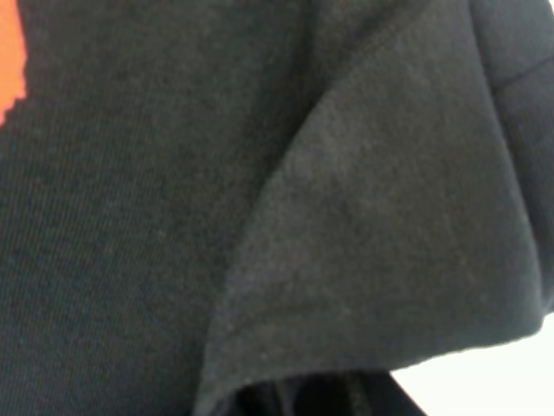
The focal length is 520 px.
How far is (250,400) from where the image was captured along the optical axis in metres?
0.086

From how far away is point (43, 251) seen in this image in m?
0.095
